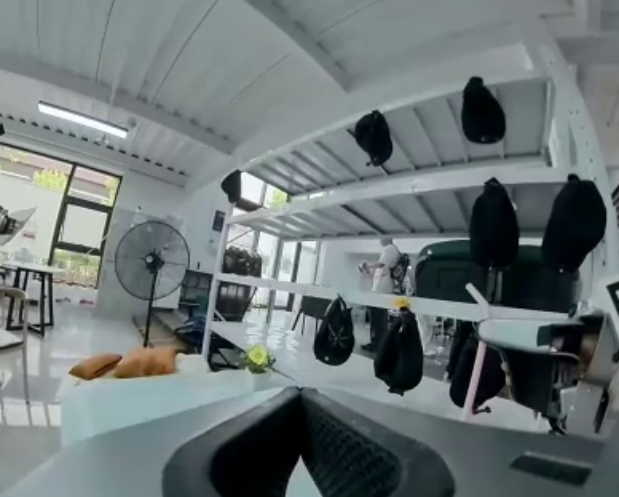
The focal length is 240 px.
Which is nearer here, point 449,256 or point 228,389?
point 228,389

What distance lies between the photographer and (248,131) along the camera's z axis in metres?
3.047

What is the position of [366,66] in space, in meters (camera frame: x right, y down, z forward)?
(0.504, -1.586, 1.849)

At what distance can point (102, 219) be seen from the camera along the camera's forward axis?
3.538 metres

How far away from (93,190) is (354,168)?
4.622m

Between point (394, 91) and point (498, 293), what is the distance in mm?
1740

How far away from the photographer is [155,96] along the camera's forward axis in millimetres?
2326

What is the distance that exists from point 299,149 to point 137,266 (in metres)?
1.889

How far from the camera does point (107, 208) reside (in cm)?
361.4

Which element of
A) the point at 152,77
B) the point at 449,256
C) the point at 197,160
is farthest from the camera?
the point at 197,160

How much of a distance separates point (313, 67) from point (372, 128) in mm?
1259

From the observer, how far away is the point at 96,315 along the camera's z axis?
9.619 feet

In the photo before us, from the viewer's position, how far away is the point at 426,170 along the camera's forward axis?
1.471 m

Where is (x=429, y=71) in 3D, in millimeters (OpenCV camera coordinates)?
(928, -1369, 1564)

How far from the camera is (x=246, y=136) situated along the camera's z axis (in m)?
3.162

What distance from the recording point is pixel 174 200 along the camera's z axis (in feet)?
14.439

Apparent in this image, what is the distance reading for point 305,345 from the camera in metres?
1.460

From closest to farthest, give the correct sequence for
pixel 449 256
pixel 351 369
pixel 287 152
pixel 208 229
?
pixel 449 256
pixel 351 369
pixel 287 152
pixel 208 229

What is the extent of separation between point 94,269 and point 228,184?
360.1 centimetres

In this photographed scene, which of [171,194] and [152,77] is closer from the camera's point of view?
[152,77]

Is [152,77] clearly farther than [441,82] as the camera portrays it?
Yes

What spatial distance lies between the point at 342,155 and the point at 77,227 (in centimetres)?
461.6

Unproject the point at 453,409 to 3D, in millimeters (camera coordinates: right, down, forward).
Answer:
(486, 516, 631)
